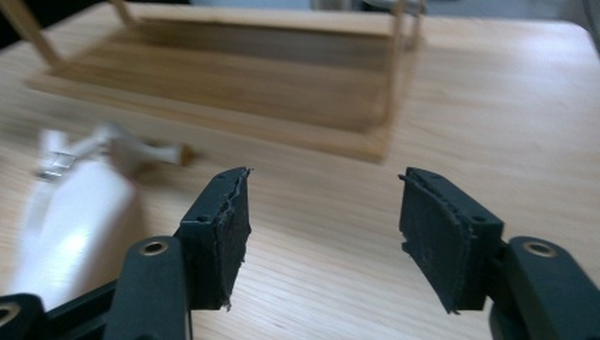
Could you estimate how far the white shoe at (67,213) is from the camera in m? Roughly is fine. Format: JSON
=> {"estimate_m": 0.17}
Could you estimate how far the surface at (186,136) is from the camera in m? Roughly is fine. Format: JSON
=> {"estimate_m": 0.29}
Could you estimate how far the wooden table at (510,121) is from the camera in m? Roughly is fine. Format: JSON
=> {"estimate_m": 0.26}
